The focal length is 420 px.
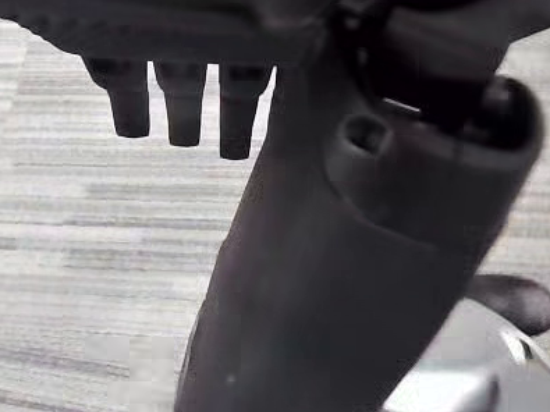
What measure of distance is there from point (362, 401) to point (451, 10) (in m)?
0.090

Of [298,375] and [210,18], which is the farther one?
[298,375]

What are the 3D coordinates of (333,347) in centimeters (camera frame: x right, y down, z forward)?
(1.2, 2.9, 9.2)

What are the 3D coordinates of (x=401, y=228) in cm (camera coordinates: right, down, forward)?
(1.9, 0.3, 6.5)

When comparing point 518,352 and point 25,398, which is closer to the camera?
point 518,352

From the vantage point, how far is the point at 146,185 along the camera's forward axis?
0.606 metres

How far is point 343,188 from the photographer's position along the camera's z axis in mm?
67

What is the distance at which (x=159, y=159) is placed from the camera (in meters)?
0.615

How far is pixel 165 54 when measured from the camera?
0.073m

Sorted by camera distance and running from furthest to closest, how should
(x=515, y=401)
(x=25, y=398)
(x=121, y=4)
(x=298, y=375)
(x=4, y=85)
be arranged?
(x=4, y=85)
(x=25, y=398)
(x=515, y=401)
(x=298, y=375)
(x=121, y=4)

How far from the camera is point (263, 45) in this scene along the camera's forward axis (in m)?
0.070

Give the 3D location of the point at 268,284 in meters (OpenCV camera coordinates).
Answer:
(-0.002, 0.018, 0.099)

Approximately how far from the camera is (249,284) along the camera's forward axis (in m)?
0.106

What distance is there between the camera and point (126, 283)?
0.569m

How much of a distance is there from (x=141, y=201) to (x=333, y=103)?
1.864 feet

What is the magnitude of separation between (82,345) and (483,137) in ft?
1.963

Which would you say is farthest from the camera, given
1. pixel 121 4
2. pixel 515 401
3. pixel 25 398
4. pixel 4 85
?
pixel 4 85

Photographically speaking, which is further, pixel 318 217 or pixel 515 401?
pixel 515 401

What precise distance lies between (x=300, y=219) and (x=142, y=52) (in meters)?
0.042

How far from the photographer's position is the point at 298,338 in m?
0.095

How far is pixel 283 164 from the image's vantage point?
0.277 feet

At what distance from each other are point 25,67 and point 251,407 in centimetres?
75.1

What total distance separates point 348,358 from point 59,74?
731 millimetres
